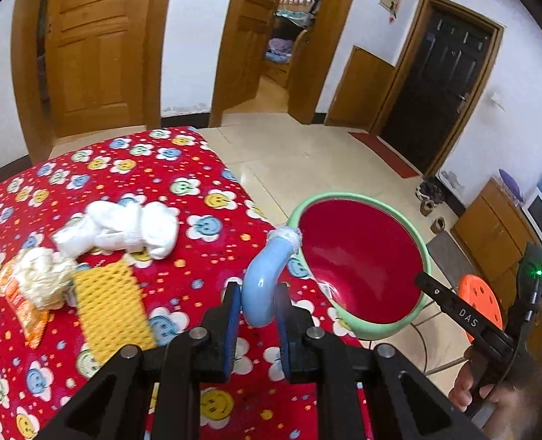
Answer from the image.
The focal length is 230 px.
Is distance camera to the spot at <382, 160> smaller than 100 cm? no
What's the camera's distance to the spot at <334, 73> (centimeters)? Around 167.7 cm.
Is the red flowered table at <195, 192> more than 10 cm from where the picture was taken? yes
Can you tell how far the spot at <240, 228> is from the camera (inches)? Maybe 9.8 in.
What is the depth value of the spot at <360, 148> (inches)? Maybe 77.6 in.
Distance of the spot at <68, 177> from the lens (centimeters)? Its depth is about 23.7 cm.
